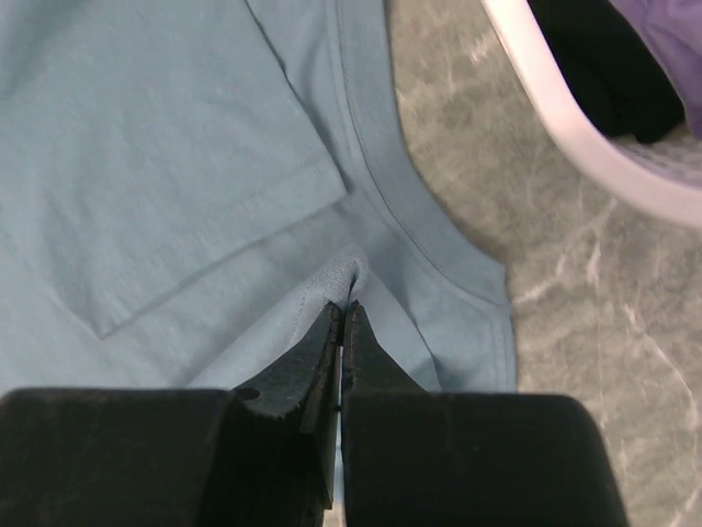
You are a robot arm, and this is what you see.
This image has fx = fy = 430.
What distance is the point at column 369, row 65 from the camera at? That's 207 millimetres.
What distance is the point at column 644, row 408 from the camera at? That's 236 millimetres.
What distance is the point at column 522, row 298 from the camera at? That's 228 millimetres.
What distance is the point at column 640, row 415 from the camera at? That's 238 millimetres.
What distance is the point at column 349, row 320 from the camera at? That's 125 millimetres.
